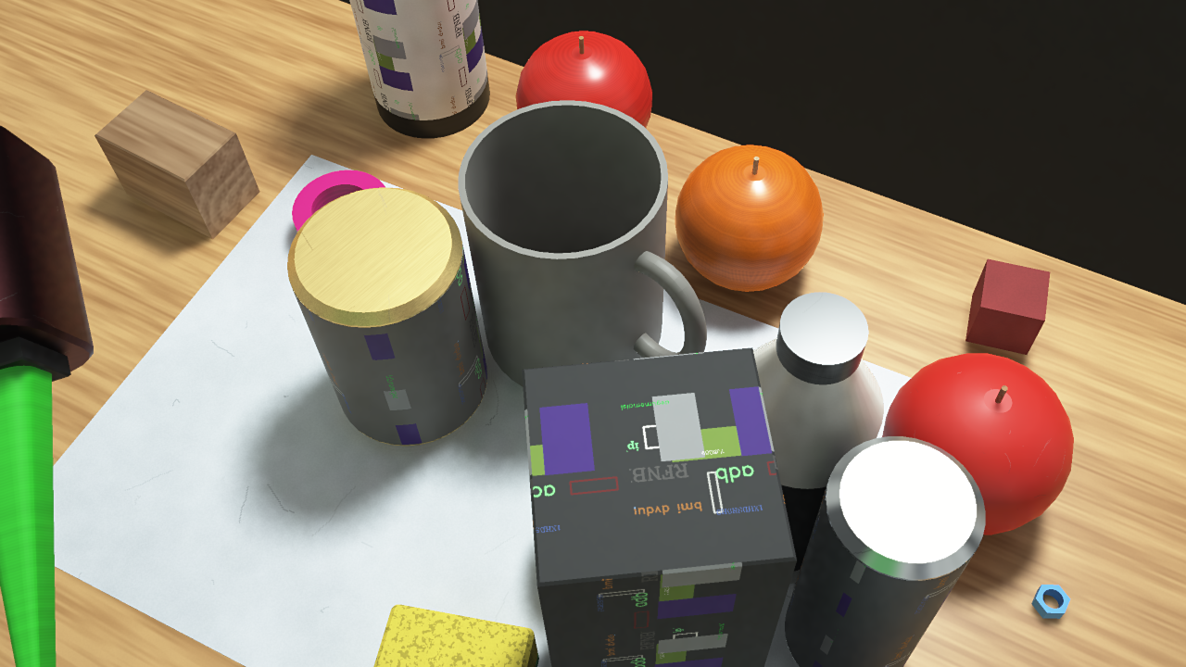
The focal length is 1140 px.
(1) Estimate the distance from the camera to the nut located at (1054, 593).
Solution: 499 mm
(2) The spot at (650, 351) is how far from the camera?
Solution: 542 mm
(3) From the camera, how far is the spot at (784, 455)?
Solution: 415 mm
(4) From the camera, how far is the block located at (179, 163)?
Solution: 594 mm
